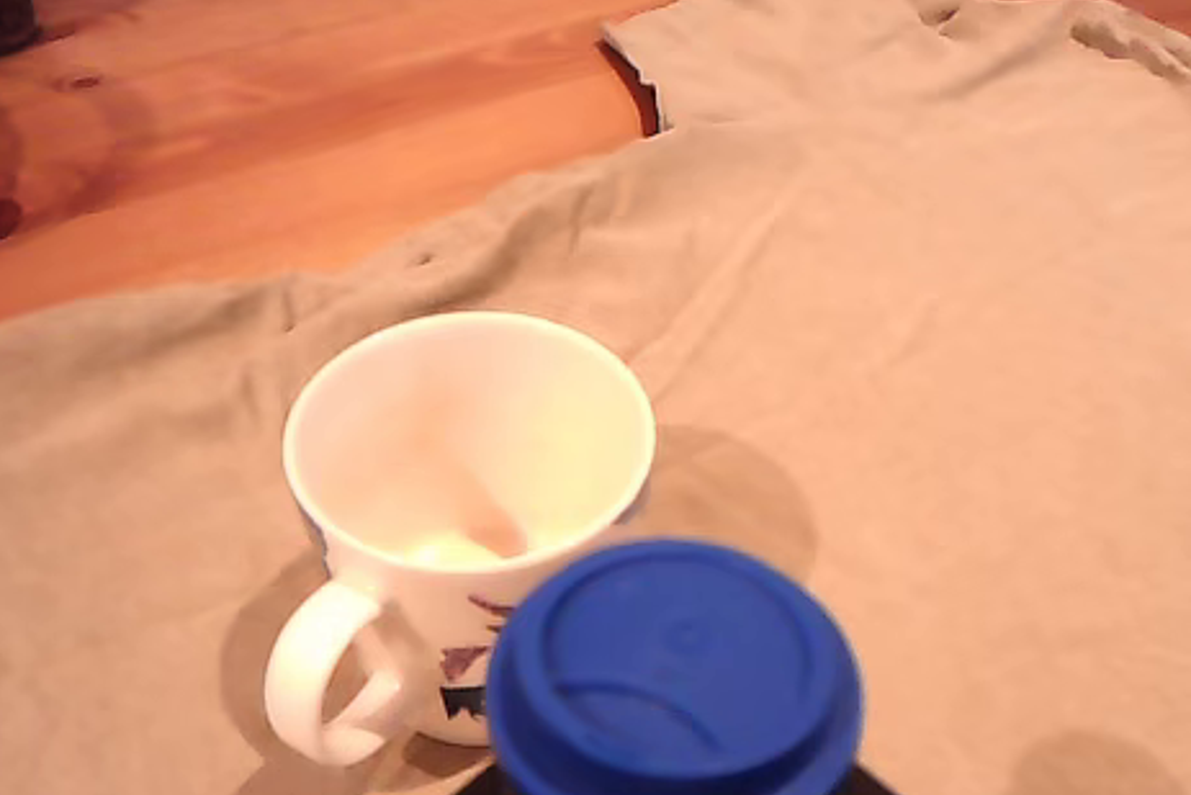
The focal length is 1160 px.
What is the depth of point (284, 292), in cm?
39.2
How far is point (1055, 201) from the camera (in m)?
0.454
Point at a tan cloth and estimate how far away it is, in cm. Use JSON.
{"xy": [1017, 312], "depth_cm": 41.1}
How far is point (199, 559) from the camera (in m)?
0.328
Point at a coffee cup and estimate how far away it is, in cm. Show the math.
Position in the image: (469, 451)
Edge pixels: (446, 740), (479, 311)
Size in pixels = √((479 − 446)² + (740 − 311)²) = 430 px
Real size ≈ 10.5 cm
Distance from the camera = focal length × real size ÷ size in pixels = 1160 × 10.5 ÷ 430 = 28.3 cm
